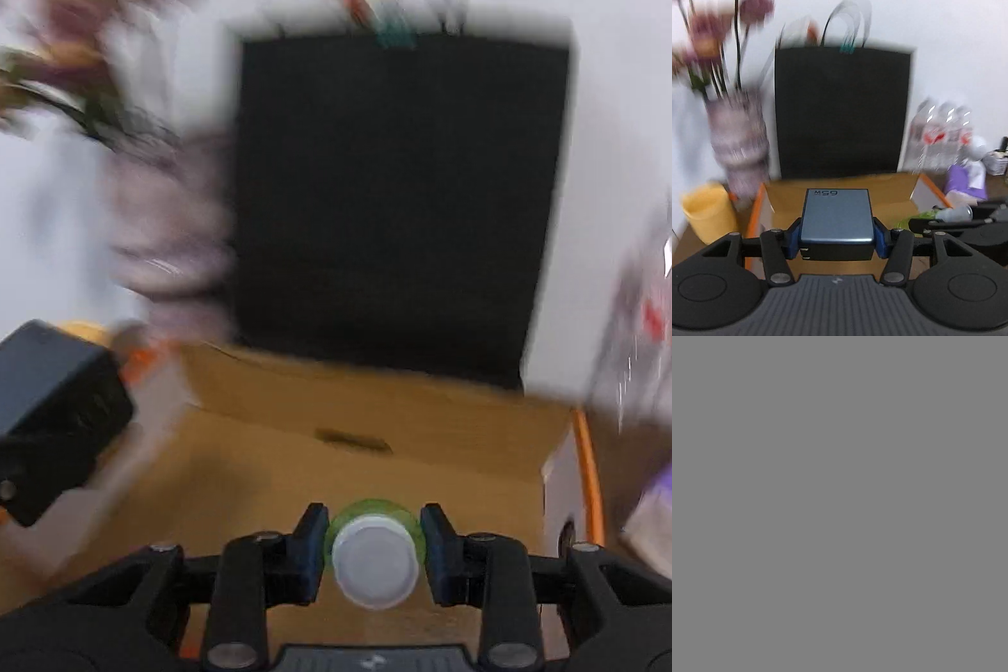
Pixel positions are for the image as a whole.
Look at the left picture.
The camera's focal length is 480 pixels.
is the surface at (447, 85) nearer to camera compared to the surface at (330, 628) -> no
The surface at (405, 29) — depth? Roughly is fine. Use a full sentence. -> Along the camera's viewing axis, the surface at (405, 29) is 272 millimeters out.
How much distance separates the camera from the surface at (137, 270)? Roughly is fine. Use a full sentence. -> Looking through the camera, the surface at (137, 270) is about 435 millimeters away.
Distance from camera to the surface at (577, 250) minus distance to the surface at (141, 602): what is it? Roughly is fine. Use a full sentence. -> Measured from the camera, the surface at (577, 250) sits behind the surface at (141, 602) by 337 millimeters.
